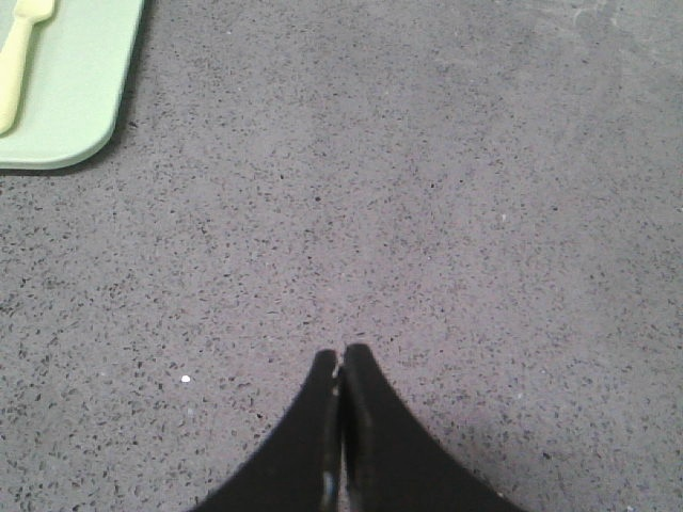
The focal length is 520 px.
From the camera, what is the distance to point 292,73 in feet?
1.197

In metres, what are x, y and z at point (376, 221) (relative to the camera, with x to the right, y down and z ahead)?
(0.018, -0.013, 0.298)

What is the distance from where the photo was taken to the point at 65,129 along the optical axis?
1.022ft

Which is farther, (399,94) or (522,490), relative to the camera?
(399,94)

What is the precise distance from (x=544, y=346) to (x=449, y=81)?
0.204 m

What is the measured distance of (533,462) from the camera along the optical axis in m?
0.231

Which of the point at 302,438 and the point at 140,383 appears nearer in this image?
the point at 302,438

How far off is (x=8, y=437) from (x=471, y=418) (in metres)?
0.197

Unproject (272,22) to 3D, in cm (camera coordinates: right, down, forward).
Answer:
(-5.5, -16.7, 39.6)

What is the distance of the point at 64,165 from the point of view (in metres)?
0.289

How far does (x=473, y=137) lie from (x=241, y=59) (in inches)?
6.65

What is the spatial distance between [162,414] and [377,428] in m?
0.176

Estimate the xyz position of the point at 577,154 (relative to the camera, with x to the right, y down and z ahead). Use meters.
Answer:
(0.153, -0.060, 0.347)

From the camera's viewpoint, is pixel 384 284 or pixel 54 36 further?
pixel 54 36

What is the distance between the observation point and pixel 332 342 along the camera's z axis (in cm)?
25.3

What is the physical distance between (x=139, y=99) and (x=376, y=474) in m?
0.322

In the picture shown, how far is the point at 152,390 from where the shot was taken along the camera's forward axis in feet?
0.762

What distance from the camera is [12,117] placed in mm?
310

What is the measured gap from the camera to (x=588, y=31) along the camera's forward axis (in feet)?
1.418

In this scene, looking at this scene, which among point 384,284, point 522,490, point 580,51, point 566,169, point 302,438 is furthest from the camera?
point 580,51

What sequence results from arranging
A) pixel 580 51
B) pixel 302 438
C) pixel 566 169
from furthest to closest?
pixel 580 51
pixel 566 169
pixel 302 438

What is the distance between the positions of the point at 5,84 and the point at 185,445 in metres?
0.255

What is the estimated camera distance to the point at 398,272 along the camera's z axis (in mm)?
280
